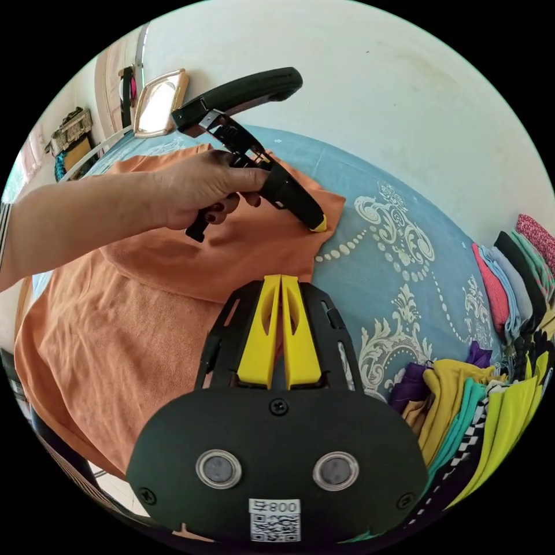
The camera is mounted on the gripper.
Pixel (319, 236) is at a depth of 8.7 in.
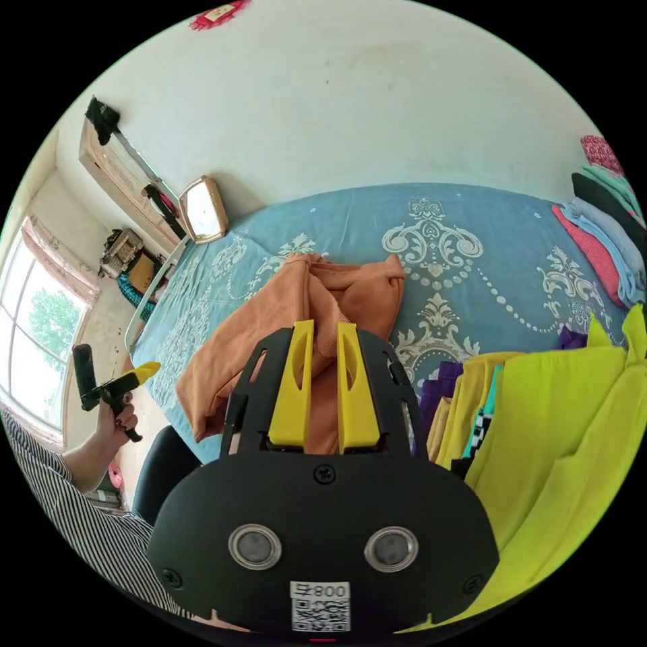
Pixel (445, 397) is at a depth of 8.6 in.
